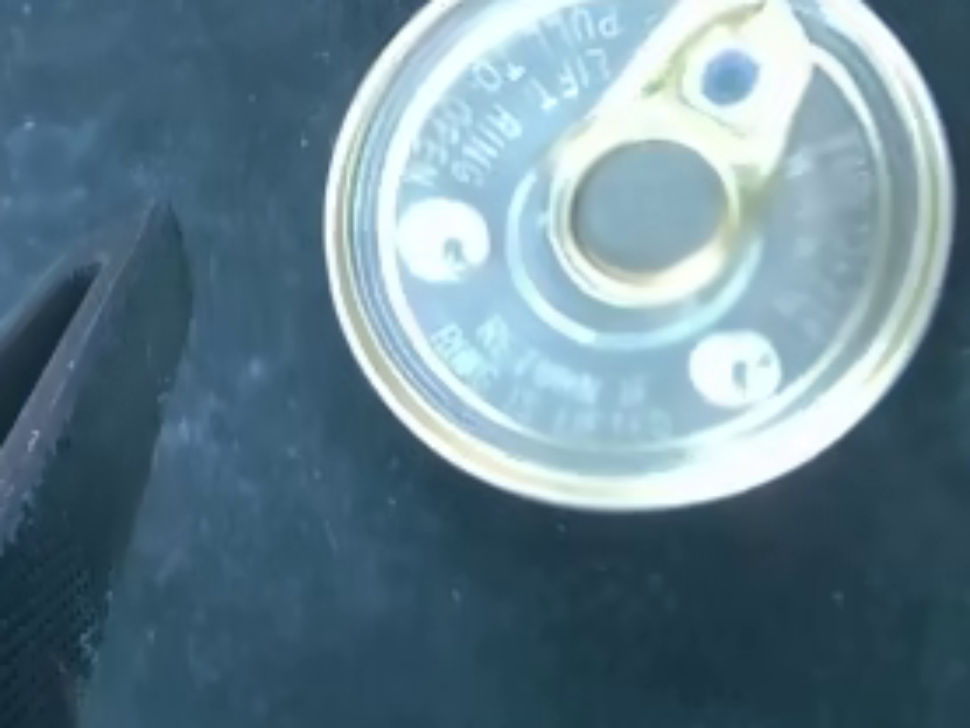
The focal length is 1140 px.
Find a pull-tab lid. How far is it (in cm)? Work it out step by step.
Position in the image: (635, 201)
Edge pixels: (420, 14), (857, 423)
Apparent size = sqrt((857 - 420)^2 + (423 - 14)^2) = 599 px
Real size: about 6.5 cm
Depth = focal length * real size / apparent size = 1140 * 6.5 / 599 = 12.4 cm
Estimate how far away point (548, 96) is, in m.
0.113
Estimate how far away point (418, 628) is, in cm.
18.6
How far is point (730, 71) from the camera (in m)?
0.111
